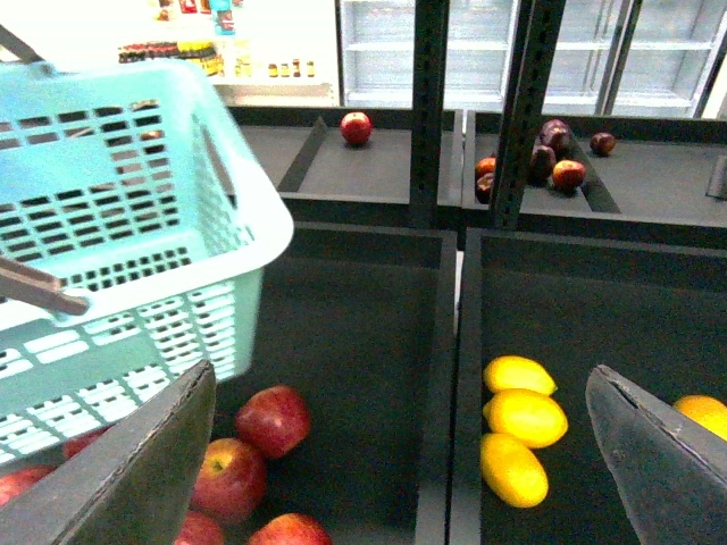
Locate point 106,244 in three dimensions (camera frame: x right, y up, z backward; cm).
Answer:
(-27.0, 3.5, -47.0)

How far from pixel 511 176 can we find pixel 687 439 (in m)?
0.741

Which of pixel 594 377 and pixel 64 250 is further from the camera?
pixel 64 250

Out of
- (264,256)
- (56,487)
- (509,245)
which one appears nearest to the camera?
(56,487)

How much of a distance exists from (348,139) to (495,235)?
0.552 meters

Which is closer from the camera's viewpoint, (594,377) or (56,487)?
(56,487)

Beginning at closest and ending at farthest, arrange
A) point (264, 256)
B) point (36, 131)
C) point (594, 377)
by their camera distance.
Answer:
1. point (594, 377)
2. point (264, 256)
3. point (36, 131)

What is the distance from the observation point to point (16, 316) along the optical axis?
21.8 centimetres

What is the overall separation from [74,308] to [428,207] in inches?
25.89

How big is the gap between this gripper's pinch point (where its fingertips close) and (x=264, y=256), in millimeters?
184

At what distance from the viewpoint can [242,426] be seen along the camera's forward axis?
46.5 centimetres

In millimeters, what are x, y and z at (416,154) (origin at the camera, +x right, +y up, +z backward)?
(89, 209, -770)

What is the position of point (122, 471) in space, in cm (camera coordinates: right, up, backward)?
(-3.6, -2.9, -6.7)

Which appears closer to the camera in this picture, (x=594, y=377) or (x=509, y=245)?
(x=594, y=377)

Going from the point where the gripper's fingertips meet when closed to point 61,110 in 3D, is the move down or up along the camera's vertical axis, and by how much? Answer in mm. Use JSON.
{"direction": "up", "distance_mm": 167}

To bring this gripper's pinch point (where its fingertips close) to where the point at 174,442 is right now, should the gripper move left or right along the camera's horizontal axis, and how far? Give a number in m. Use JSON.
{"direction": "left", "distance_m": 0.041}

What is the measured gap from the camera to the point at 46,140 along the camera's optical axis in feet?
1.323

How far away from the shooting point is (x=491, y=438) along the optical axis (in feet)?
1.579

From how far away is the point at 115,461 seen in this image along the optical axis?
68 millimetres

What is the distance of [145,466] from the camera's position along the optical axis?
0.072 meters

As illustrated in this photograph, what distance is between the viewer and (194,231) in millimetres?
508

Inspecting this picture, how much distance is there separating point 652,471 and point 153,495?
0.285ft

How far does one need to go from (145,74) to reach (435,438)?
0.449 metres

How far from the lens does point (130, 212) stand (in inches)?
18.38

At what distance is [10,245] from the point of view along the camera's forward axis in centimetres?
43.0

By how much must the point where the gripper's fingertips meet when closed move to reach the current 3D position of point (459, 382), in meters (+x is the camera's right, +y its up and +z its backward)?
(0.106, -0.102, -0.438)
